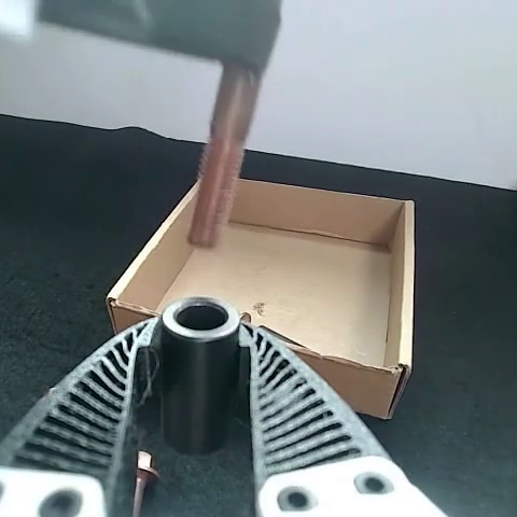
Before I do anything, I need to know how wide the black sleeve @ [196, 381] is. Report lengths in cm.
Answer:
1.9 centimetres
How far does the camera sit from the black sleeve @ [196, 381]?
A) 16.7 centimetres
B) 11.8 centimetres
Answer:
B) 11.8 centimetres
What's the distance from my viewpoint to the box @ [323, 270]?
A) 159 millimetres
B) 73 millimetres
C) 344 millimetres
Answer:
C) 344 millimetres
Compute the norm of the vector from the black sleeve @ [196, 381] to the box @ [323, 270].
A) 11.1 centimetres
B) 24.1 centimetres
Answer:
B) 24.1 centimetres
